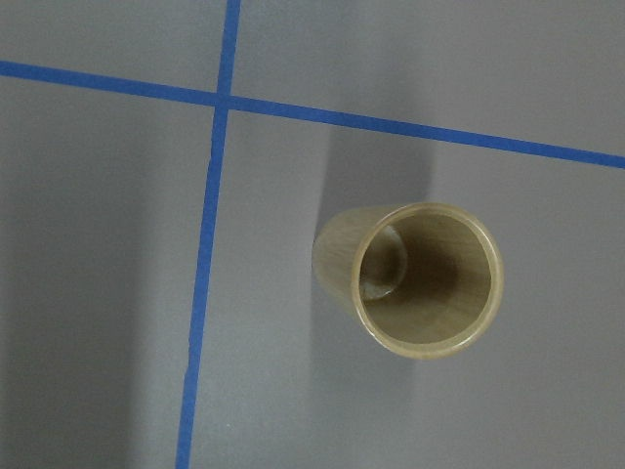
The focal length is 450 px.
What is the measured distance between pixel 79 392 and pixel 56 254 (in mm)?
102

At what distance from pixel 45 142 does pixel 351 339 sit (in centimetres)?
26.7

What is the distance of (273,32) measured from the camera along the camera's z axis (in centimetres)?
33.7

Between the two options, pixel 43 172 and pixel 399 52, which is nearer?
pixel 43 172

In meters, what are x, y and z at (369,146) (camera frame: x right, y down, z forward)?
(0.044, -0.068, 0.354)

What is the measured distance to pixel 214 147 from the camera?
13.18 inches

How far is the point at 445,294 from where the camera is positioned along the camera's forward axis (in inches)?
11.30

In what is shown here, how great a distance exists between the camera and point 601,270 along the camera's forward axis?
1.287ft

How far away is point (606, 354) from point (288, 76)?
362 mm

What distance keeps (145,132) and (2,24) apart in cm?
11.8

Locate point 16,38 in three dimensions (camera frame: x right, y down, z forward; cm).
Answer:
(-20.5, -13.4, 31.0)

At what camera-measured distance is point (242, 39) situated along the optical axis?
1.096ft

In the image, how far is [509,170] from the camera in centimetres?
37.4

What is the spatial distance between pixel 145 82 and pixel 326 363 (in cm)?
25.1

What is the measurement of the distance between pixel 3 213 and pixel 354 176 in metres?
0.254

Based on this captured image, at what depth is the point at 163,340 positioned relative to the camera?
33.6 centimetres

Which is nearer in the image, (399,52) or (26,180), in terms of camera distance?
(26,180)

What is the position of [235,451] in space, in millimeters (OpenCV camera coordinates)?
(-60, 169, 349)

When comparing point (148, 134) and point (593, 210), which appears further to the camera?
point (593, 210)

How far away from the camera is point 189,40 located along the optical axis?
328mm

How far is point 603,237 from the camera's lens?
39.1 centimetres
